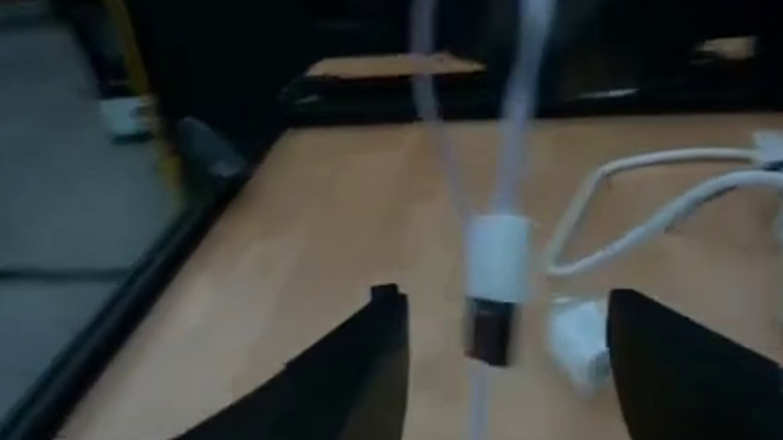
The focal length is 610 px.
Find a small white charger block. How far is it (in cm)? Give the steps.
Location: (580, 337)
Endpoints: (578, 299), (578, 389)
Size in the image = 389 − 299 = 90 px
Physical size ≈ 4.6 cm
Depth = focal length × physical size ÷ size in the image = 610 × 4.6 ÷ 90 = 31.2 cm
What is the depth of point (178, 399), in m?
0.333
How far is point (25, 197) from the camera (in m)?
2.409
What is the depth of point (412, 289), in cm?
39.1
